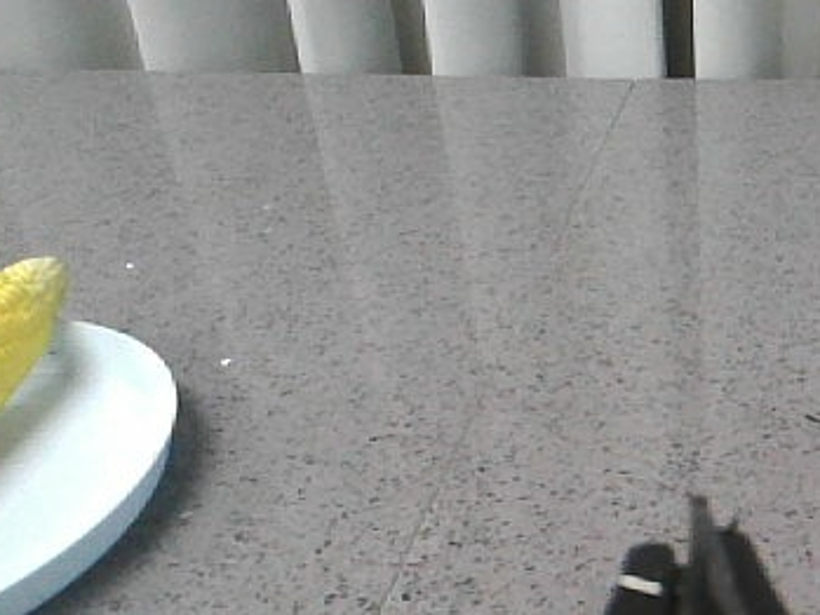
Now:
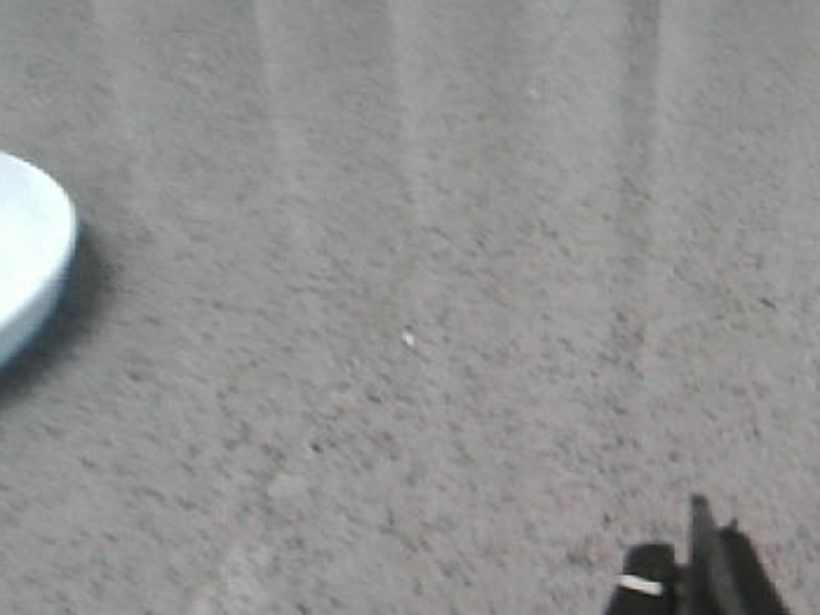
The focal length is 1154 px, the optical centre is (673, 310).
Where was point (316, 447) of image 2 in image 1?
[405, 596]
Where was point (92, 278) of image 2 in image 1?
[195, 441]
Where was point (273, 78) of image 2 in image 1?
[341, 223]
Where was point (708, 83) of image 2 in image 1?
[745, 192]
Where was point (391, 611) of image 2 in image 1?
out of view
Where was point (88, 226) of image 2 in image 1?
[186, 390]
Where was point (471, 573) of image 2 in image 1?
out of view
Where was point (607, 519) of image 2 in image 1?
out of view
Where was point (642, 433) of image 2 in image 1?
hidden
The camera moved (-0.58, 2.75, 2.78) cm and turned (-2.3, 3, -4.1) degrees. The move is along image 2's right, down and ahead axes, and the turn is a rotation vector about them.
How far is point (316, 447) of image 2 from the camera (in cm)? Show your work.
In image 1: (405, 596)
Lens distortion: small
Without the rotation = (405, 596) rotated by (2.3, -3, 4.1) degrees = (325, 529)
Disparity in y = 529 - 447 = 82 px
Pixels from centre = 529 - 310 = 219 px
Depth = (focal length × move down - pixels from centre × move ahead) / disparity = (1154 × 2.75 - 219 × 2.78) / 82 = (3173.5 - 608.82) / 82 = 2564.68 / 82 = 31.3 cm
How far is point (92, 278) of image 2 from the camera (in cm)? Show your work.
In image 1: (195, 441)
Lens distortion: small
Without the rotation = (195, 441) rotated by (2.3, -3, 4.1) degrees = (118, 359)
Disparity in y = 359 - 278 = 81 px
Pixels from centre = 359 - 310 = 49 px
Depth = (focal length × move down - pixels from centre × move ahead) / disparity = (1154 × 2.75 - 49 × 2.78) / 81 = (3173.5 - 136.22) / 81 = 3037.28 / 81 = 37.5 cm
